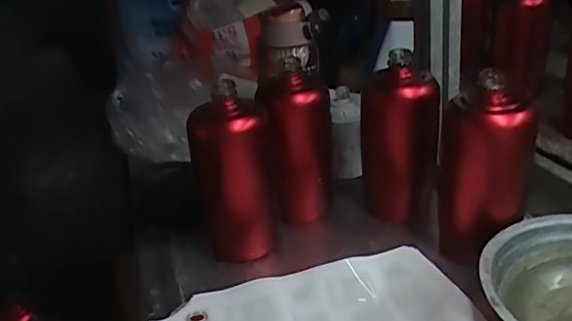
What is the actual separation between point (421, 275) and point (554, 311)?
0.372 ft

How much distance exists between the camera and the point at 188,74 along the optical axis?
765 mm

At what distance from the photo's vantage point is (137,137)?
798 mm

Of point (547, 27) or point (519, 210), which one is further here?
point (547, 27)

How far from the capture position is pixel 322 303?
0.485 metres

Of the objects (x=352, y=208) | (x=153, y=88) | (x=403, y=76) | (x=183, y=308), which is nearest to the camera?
(x=183, y=308)

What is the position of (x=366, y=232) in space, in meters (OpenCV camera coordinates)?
(0.092, 0.082, 0.616)

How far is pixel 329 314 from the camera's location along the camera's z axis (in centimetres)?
47.5

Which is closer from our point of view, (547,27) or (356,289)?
(356,289)

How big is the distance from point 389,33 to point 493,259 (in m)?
0.520

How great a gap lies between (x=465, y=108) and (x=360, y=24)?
628 millimetres

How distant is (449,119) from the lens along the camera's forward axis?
54.6 cm

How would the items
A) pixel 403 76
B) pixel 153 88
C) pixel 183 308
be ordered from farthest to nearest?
pixel 153 88
pixel 403 76
pixel 183 308

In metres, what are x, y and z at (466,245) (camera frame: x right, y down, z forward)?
(0.178, 0.084, 0.530)

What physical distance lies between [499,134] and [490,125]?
0.42 inches

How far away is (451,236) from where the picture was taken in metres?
0.544

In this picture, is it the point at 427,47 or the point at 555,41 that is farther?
the point at 555,41

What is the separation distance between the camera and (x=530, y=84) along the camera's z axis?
839mm

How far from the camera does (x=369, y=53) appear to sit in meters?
0.936

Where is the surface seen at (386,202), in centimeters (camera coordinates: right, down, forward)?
(11.5, 4.9, 61.8)

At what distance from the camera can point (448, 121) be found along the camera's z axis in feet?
1.803

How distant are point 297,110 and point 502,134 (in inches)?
8.44

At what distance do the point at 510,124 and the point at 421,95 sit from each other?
0.366 ft
